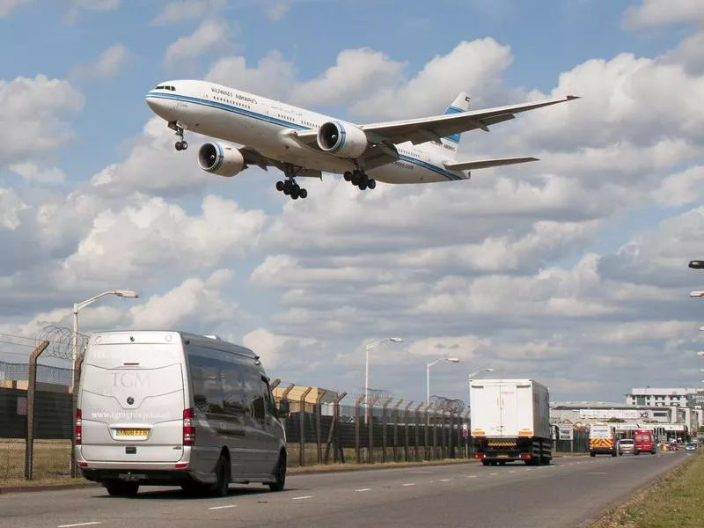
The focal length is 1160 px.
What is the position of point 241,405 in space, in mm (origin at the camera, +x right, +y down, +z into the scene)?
(-1763, 2254, 18531)

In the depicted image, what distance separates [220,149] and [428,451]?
18107 mm

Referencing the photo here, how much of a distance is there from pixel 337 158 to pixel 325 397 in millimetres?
9683

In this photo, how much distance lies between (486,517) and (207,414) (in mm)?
4489

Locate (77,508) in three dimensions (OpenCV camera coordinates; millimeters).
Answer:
(-3564, 3165, 15047)

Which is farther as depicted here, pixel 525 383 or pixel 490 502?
pixel 525 383

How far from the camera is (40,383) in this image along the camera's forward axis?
22844 millimetres

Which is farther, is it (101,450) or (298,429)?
(298,429)

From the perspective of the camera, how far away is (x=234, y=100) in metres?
38.6

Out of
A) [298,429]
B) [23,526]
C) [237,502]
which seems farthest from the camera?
[298,429]

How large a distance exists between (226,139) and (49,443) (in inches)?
641

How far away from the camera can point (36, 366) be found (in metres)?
21.8

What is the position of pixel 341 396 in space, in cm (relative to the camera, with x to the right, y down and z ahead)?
(-34, 412, 3612)

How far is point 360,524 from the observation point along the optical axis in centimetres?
1323

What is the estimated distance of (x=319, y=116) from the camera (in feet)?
140

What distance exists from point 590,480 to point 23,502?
52.4ft

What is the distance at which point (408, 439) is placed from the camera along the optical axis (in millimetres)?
48688

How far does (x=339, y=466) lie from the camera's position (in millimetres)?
36500

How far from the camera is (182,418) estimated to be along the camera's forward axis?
16.3 m

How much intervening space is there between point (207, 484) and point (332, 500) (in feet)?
6.47

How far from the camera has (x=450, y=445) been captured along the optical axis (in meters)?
57.4

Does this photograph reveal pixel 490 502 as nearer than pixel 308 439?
Yes

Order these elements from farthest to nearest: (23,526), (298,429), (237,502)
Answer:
1. (298,429)
2. (237,502)
3. (23,526)
